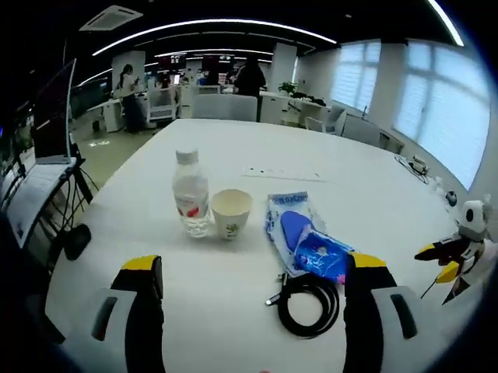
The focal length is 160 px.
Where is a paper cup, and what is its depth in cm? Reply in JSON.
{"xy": [230, 203], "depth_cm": 28.2}
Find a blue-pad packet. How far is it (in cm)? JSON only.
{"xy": [320, 256], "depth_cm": 25.7}
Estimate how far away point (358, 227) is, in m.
0.362
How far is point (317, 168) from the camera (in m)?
0.588
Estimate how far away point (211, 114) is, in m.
1.024
